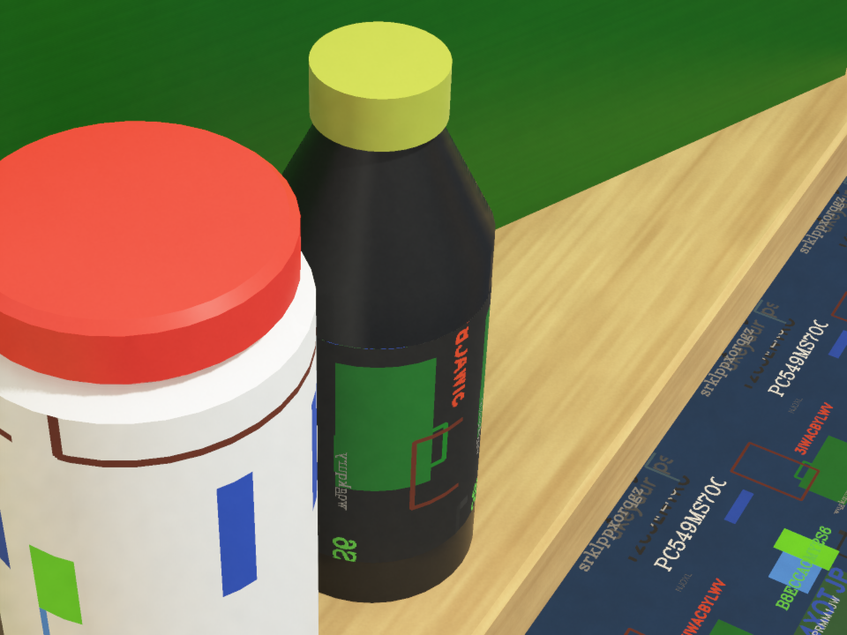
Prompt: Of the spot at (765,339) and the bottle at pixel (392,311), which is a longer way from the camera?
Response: the spot at (765,339)

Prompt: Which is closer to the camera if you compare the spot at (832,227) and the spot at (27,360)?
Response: the spot at (27,360)

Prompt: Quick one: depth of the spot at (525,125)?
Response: about 54.4 cm

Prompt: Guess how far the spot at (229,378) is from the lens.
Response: about 32.0 cm

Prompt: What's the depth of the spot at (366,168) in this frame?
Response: about 37.5 cm

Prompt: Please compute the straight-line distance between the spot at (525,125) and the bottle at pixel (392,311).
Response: about 17.4 cm

